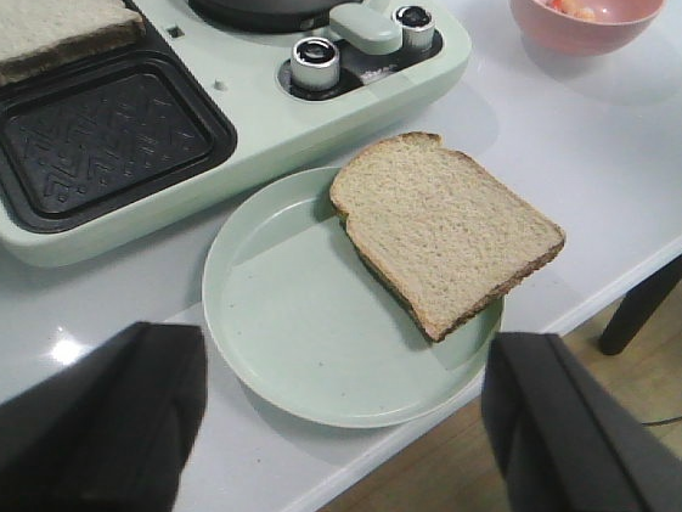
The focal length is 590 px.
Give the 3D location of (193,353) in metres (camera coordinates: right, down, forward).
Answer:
(-0.025, 0.017, 0.104)

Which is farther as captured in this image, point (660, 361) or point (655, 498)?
point (660, 361)

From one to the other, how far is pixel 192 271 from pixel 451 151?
0.640 ft

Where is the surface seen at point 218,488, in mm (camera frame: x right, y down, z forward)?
(-64, 121, 318)

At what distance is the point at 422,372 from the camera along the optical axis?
1.172 feet

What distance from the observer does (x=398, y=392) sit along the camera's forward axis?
34.9 cm

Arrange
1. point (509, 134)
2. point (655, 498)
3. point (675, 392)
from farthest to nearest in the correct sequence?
point (675, 392) → point (509, 134) → point (655, 498)

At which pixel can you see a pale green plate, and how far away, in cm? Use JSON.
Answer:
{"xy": [291, 336], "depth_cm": 36.4}

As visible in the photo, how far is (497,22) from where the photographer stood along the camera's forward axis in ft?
1.850

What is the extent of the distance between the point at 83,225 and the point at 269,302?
0.116 meters

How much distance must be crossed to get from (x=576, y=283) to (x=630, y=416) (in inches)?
13.45

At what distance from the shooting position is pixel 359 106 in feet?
1.329

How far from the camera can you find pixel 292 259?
396 mm

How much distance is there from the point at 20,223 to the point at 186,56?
0.535 feet

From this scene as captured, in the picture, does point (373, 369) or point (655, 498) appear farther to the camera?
point (373, 369)

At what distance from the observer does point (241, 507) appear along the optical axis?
31.4 centimetres

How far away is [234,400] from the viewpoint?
344 mm

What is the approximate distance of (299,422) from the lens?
338 millimetres
